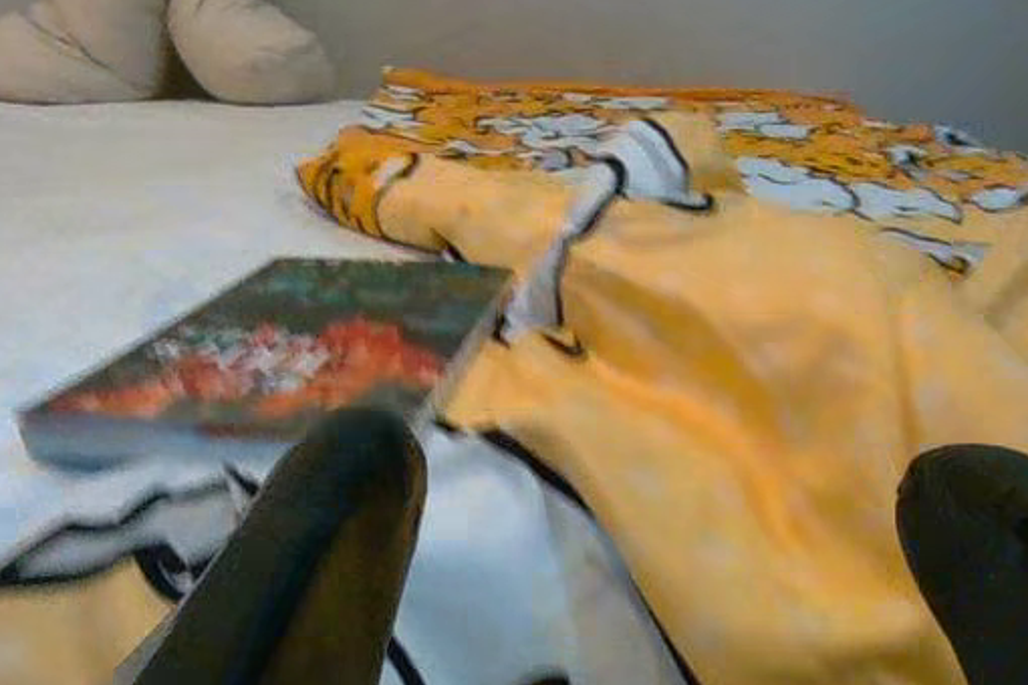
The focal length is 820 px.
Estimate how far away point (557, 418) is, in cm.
27.4
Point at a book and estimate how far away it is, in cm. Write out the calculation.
Position in the image: (275, 355)
Edges: (29, 452), (500, 272)
Size in the image = √((500 − 29)² + (452 − 272)²) = 504 px
True size ≈ 22.8 cm
Depth = focal length × true size / size in the image = 820 × 22.8 / 504 = 37.1 cm
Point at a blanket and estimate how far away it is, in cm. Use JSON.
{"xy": [799, 389], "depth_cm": 26.1}
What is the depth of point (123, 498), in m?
0.258
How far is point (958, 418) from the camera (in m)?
0.230
